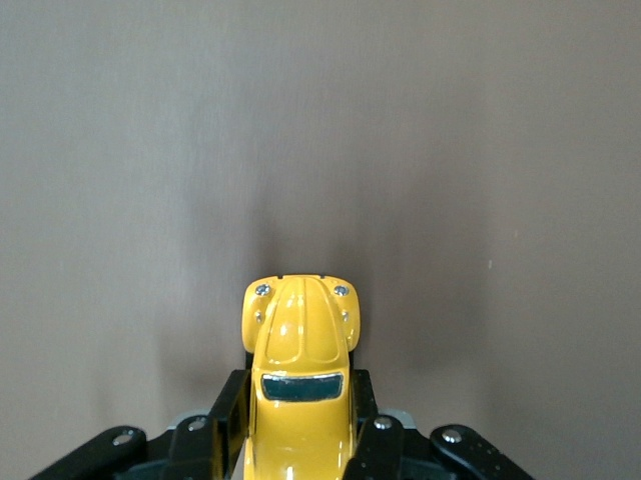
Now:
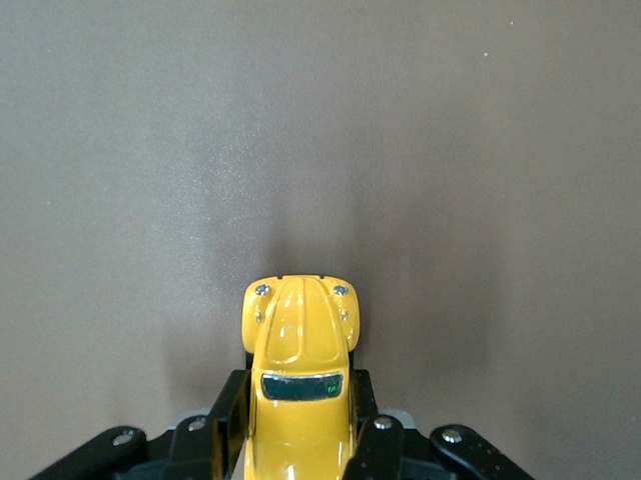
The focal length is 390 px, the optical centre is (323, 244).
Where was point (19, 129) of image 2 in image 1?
[27, 337]
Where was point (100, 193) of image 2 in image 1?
[108, 399]
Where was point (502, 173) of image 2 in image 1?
[501, 376]
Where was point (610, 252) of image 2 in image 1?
[601, 450]
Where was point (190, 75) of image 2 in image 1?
[201, 284]
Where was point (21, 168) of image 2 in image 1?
[28, 376]
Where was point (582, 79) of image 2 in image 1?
[582, 285]
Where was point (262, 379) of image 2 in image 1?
moved
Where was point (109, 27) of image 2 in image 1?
[121, 236]
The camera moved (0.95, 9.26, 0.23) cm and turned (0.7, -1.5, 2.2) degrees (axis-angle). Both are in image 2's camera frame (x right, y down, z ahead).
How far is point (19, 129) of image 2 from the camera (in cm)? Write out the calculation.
Match in image 1: (27, 337)
Lens distortion: small
Without the rotation = (27, 337) rotated by (-0.7, 1.5, -2.2) degrees = (46, 351)
Shift in y = 351 - 129 = 222 px
Pixels from centre = 351 - 244 = 107 px
Depth = (focal length × move down - pixels from centre × move ahead) / shift = (390 × 9.26 - 107 × 0.23) / 222 = (3611.4 - 24.61) / 222 = 3586.79 / 222 = 16.2 cm
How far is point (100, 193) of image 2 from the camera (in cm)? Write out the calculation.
Match in image 1: (108, 399)
Lens distortion: small
Without the rotation = (108, 399) rotated by (-0.7, 1.5, -2.2) degrees = (126, 410)
Shift in y = 410 - 193 = 217 px
Pixels from centre = 410 - 244 = 166 px
Depth = (focal length × move down - pixels from centre × move ahead) / shift = (390 × 9.26 - 166 × 0.23) / 217 = (3611.4 - 38.18) / 217 = 3573.22 / 217 = 16.5 cm
